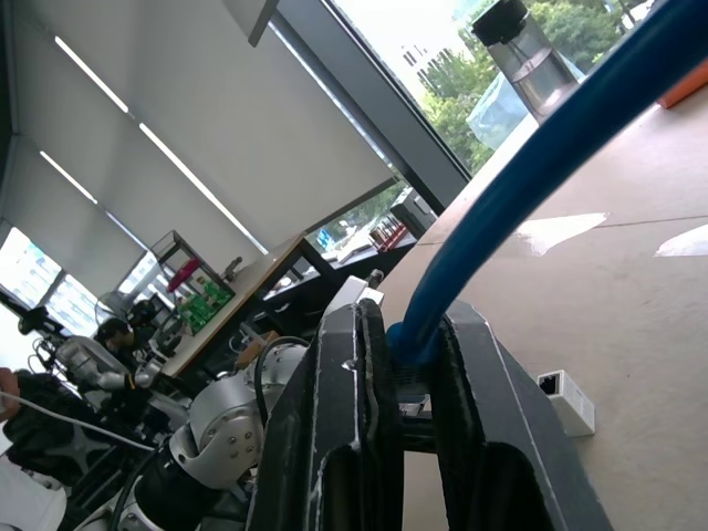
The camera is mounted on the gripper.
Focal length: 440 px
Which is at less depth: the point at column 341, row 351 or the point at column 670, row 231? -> point at column 341, row 351
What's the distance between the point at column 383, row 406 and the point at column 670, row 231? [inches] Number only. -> 12.6
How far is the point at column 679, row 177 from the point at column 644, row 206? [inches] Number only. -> 1.3
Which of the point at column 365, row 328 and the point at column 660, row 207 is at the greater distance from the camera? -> point at column 660, row 207
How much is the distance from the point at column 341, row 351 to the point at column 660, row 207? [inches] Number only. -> 13.7
